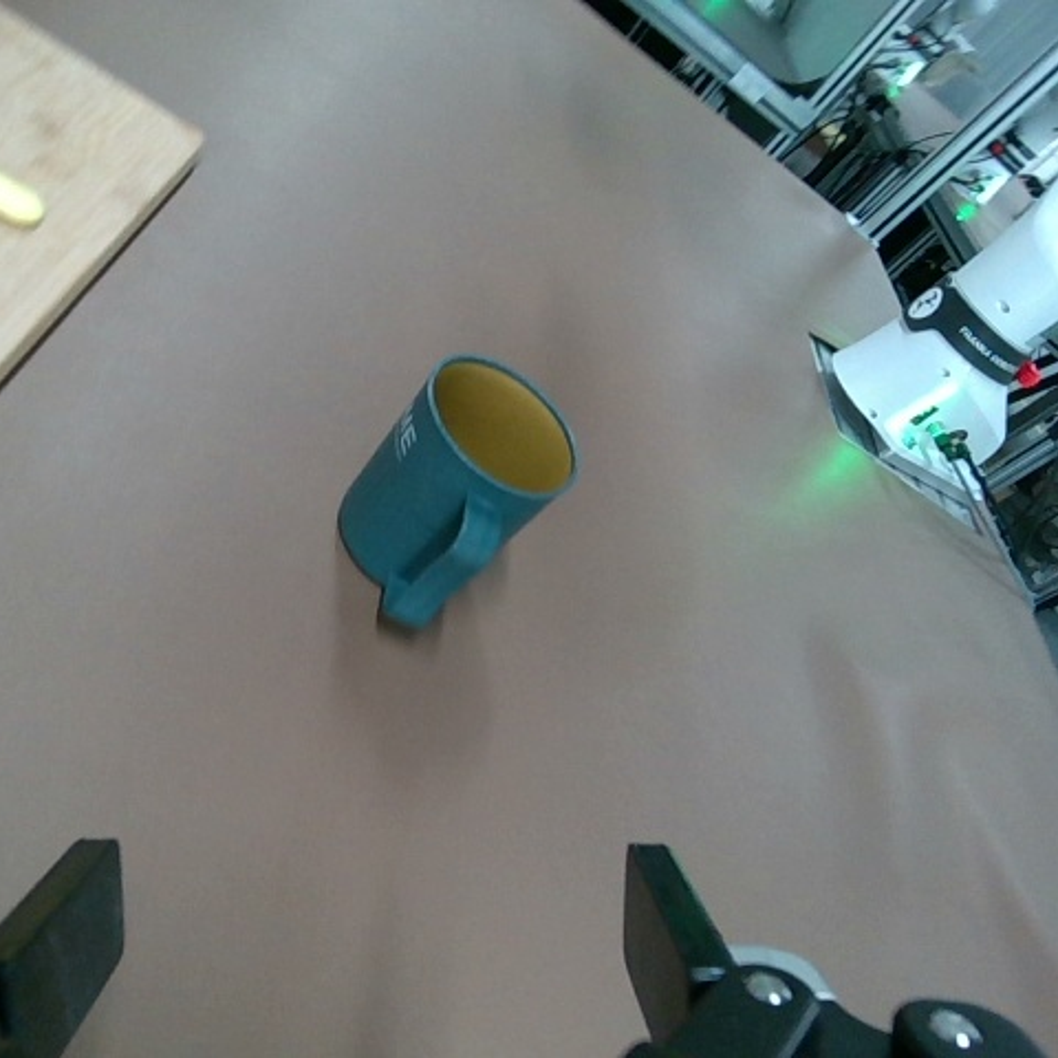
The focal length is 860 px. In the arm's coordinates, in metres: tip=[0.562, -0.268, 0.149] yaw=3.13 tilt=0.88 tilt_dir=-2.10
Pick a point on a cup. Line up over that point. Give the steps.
Cup: pixel (406, 538)
Where the gripper would land: (153, 991)
Error right in the image ≈ 0.073 m
Error up in the image ≈ 0.185 m
Image right, in the arm's axes = (cos(yaw), sin(yaw)) = (cos(3.13), sin(3.13)) = (-1.000, 0.012)
Image up, in the arm's axes = (-sin(yaw), cos(yaw)) = (-0.012, -1.000)
Move = error right * image right + error up * image up = 0.073 * (-1.000, 0.012) + 0.185 * (-0.012, -1.000) = (-0.075, -0.184) m
Goal = tip + move = (0.562, -0.268) + (-0.075, -0.184) = (0.487, -0.452) m
Length of the move = sqrt((-0.075)^2 + (-0.184)^2) = 0.199 m
Lined up to begin with (within 0.02 m)? 0.199 >= 0.02, so no
